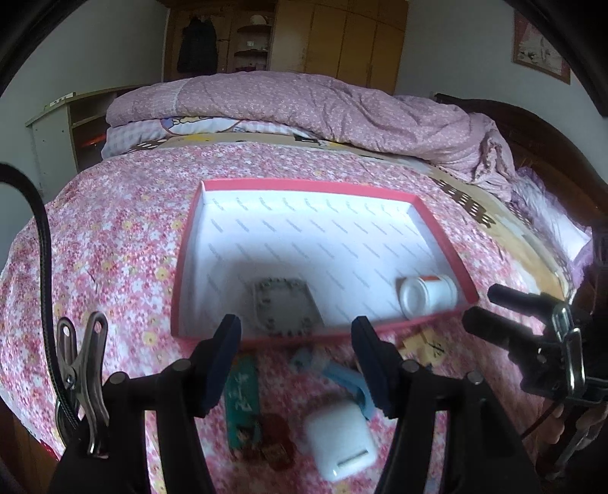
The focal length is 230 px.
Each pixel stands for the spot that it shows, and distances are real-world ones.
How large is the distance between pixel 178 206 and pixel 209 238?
0.072 m

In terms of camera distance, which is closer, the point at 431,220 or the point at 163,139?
the point at 431,220

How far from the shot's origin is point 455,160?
67.2 centimetres

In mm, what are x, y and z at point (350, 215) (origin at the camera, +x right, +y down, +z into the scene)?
(69, -54, 276)

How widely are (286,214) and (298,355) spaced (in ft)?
0.522

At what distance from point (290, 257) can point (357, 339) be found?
12.5 centimetres

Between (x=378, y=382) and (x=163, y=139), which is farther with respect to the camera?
(x=163, y=139)

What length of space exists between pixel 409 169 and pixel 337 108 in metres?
0.315

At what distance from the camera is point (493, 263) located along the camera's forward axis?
25.9cm

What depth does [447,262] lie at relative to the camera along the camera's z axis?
9.28 inches

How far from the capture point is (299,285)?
0.193 m

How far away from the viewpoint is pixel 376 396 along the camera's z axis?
0.241 feet

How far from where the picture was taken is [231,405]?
0.126m

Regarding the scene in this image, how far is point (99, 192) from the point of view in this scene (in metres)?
0.269

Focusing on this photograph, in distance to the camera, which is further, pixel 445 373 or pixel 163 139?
pixel 163 139

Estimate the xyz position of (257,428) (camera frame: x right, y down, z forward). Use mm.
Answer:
(-24, 108, 119)

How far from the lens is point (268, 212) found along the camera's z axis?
253 millimetres

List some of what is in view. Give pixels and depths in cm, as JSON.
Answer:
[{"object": "red trinket", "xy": [274, 445], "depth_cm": 11.6}, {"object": "white pill bottle", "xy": [426, 295], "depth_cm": 17.0}, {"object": "rumpled pink quilt", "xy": [304, 103], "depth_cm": 61.1}, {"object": "grey bead-edged case", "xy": [283, 310], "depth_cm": 16.3}, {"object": "green strip", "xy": [241, 399], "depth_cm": 12.9}, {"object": "white earbud case", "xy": [340, 437], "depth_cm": 11.3}]
